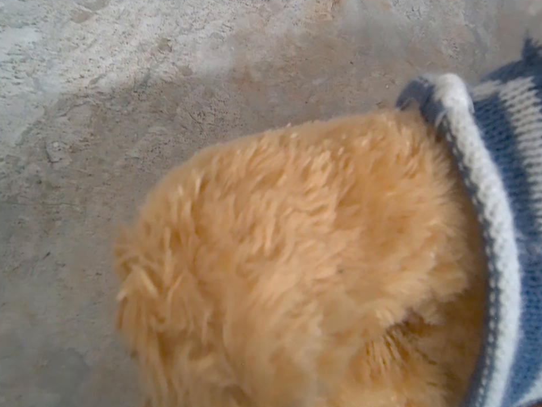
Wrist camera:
point (450, 189) camera depth (centimetres): 10
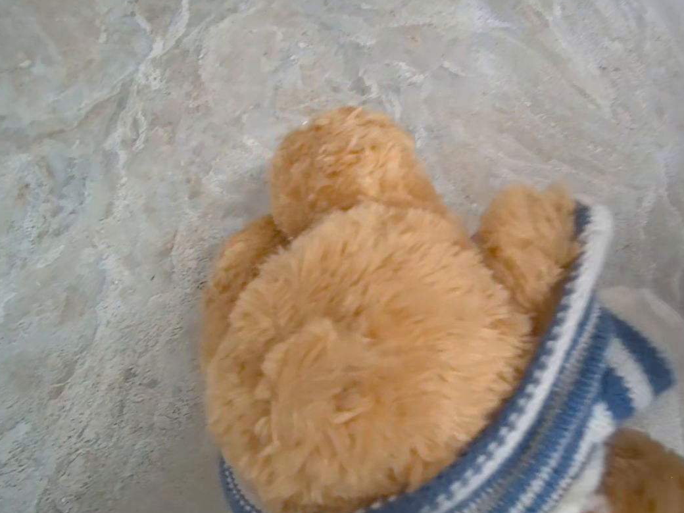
point (66, 241) camera depth (centimetres): 28
